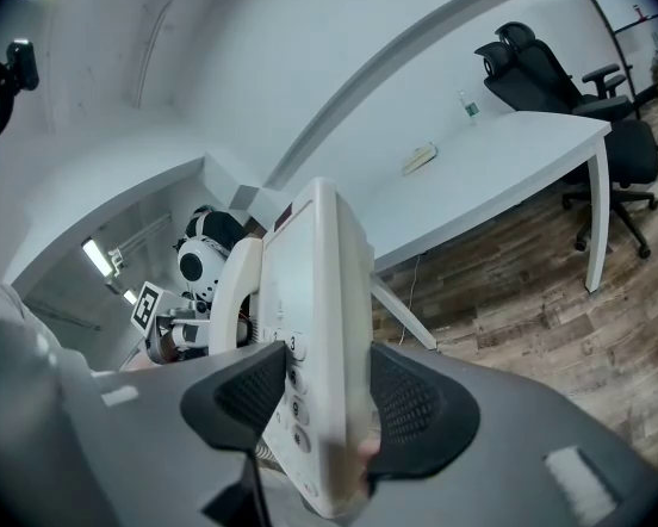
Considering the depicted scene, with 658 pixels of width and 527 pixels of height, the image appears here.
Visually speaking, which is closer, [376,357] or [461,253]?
[376,357]

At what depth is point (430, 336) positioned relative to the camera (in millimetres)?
890

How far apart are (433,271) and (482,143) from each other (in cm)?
97.6

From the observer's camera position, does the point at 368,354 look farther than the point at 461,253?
No

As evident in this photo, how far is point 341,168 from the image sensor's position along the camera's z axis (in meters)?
1.49

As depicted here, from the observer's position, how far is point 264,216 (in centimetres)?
197.5

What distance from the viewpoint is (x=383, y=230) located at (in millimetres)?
715

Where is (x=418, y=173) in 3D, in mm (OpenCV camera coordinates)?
(498, -496, 871)

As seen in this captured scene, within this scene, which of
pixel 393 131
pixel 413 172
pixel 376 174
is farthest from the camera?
pixel 376 174

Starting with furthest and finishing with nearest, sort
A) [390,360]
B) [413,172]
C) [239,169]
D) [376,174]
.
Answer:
1. [239,169]
2. [376,174]
3. [413,172]
4. [390,360]

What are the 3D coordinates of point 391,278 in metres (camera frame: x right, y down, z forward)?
(0.592, 0.143, 1.652)

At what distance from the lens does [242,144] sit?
150.5 cm

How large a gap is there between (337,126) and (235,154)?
1.11 m

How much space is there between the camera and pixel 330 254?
0.09 meters

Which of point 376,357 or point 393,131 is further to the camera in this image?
point 393,131

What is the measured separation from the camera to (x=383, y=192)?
3.666 ft

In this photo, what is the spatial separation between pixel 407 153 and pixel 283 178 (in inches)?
48.59

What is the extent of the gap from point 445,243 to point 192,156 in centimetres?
254.1

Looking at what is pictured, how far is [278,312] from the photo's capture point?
111 millimetres

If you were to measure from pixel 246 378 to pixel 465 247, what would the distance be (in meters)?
1.57

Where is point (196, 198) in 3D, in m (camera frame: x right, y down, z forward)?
(-2.159, -1.043, 2.439)

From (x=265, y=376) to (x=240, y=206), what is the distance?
7.225ft

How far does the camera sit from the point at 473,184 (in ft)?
1.46
